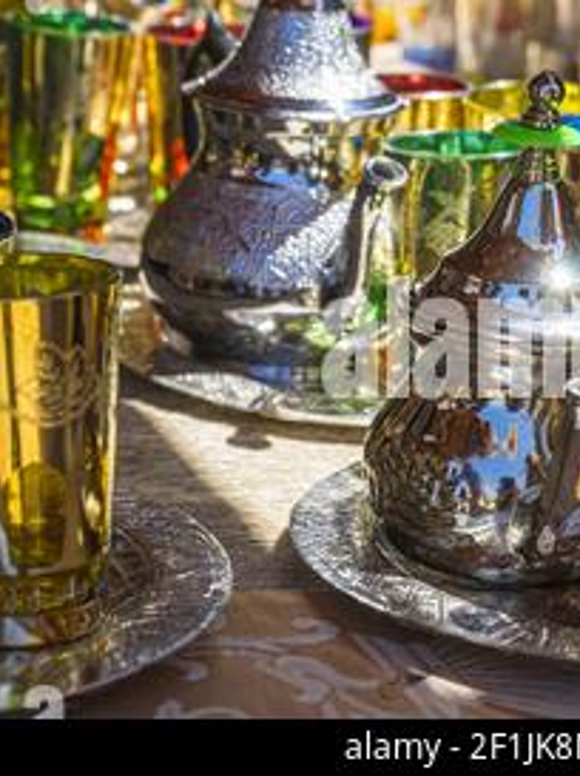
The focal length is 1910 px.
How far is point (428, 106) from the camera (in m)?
1.093
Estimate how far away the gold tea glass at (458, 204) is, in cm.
93.1
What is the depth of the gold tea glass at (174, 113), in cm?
122.2
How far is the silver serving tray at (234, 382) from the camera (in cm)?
95.2
